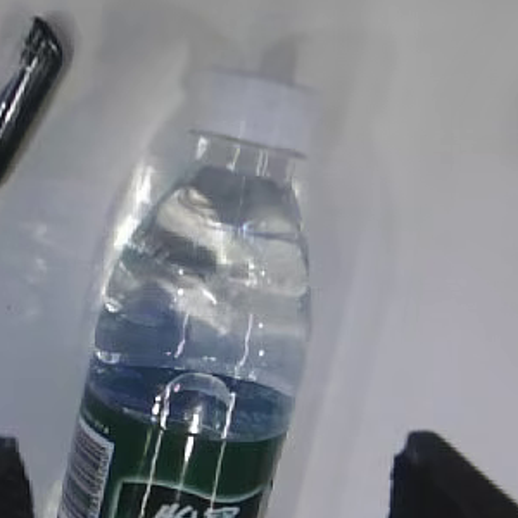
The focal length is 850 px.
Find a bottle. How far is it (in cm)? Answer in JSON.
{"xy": [202, 322], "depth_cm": 21.8}
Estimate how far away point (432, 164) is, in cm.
26.7
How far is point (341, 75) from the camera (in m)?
0.260
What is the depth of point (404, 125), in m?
0.264
